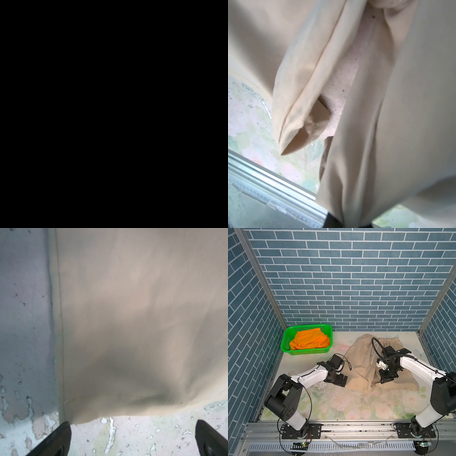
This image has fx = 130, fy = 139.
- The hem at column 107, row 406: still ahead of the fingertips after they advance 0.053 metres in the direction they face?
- no
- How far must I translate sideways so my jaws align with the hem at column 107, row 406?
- 0.023 metres to the left
